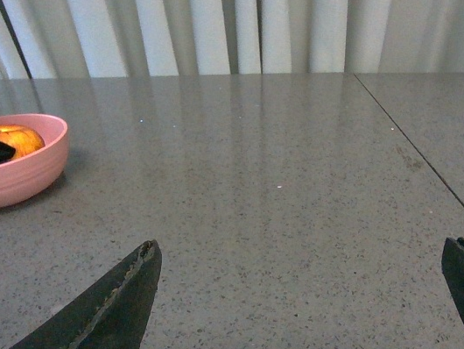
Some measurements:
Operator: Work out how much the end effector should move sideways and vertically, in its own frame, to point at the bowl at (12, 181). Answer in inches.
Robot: Left: 8.7 inches, down: 3.4 inches.
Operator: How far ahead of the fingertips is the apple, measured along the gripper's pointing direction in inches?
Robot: 8.9 inches.
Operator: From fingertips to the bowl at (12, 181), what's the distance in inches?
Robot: 11.5 inches.
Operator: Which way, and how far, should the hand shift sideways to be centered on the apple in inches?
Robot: Left: 9.4 inches.
